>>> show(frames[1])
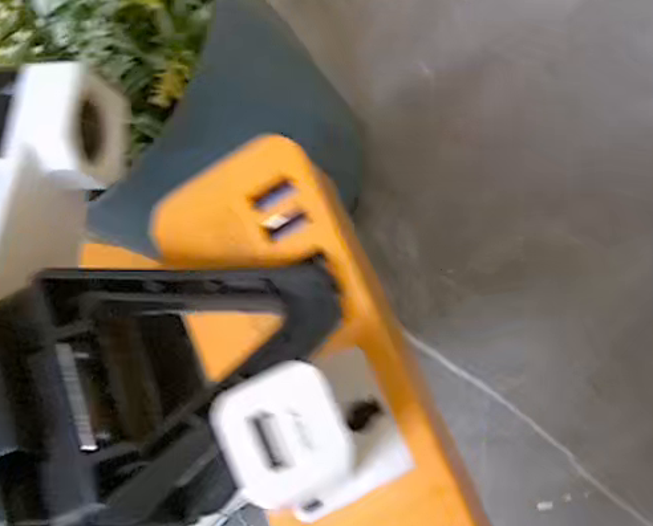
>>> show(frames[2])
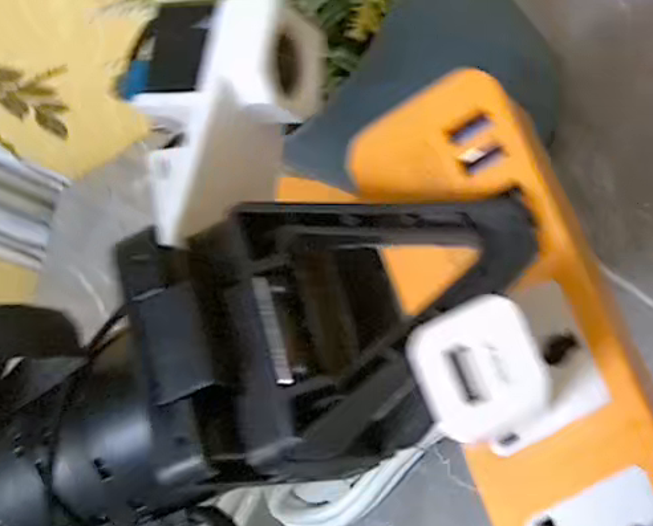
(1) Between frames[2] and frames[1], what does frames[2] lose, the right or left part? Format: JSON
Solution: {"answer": "right"}
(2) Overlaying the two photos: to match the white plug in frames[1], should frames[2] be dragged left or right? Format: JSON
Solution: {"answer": "left"}
